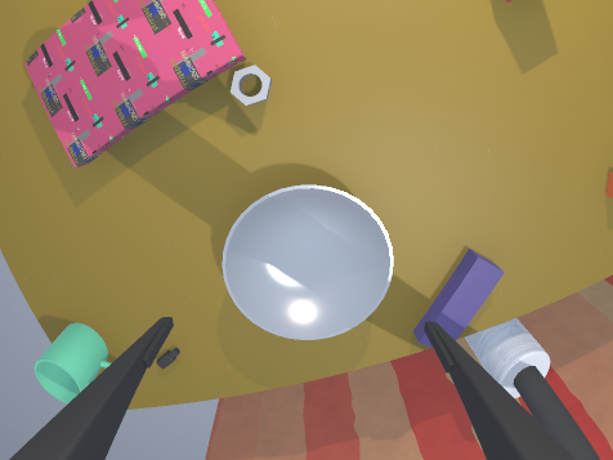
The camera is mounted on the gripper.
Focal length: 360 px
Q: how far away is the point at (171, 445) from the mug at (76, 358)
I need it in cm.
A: 171.9cm
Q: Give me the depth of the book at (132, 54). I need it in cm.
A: 26.5cm
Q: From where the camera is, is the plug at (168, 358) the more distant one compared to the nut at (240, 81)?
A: Yep
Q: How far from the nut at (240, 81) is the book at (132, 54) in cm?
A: 10.3cm
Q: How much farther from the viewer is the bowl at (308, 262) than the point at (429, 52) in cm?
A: 6.4cm
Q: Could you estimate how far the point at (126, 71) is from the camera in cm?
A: 27.0cm
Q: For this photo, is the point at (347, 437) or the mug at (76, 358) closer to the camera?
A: The mug at (76, 358)
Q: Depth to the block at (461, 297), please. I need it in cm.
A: 35.4cm
